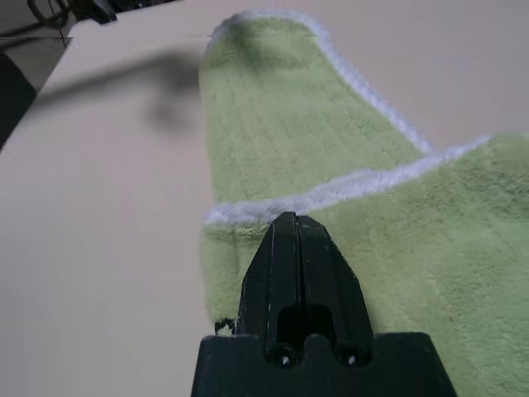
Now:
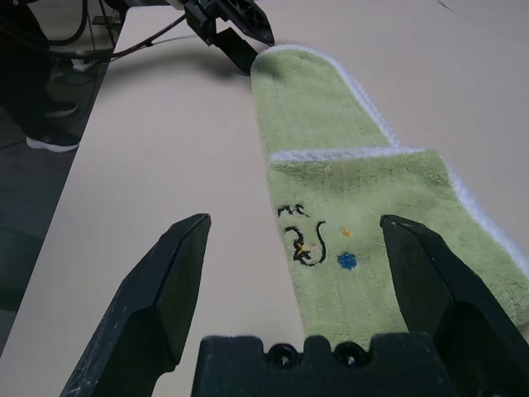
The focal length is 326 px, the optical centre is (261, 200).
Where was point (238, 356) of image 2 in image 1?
on the gripper
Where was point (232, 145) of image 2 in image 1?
[166, 183]
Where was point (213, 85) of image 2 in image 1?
[155, 101]
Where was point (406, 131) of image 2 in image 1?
[431, 119]
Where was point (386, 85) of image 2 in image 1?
[389, 61]
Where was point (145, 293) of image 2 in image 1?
on the gripper
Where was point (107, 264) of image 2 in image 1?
out of view
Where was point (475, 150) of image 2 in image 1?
out of view
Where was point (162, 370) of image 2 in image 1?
on the gripper
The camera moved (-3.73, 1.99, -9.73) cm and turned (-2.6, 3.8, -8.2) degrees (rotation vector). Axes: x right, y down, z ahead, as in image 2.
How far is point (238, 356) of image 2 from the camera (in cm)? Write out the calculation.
In image 1: it moves with the camera, so can't triangulate
Depth ≈ 6.2 cm
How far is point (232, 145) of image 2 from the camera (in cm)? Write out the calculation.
In image 1: (166, 183)
Lens distortion: small
Without the rotation = (166, 183) rotated by (2.6, -3.8, 8.2) degrees = (146, 152)
Shift in x = 146 - 232 = -86 px
Pixels from centre = 146 - 261 = -115 px
Depth = (focal length * move right - pixels from centre * move ahead) / shift = (326 * (-3.73) - (-115) * (-9.73)) / (-86) = (-1215.98 - 1118.95) / (-86) = -2334.93 / (-86) = 27.2 cm
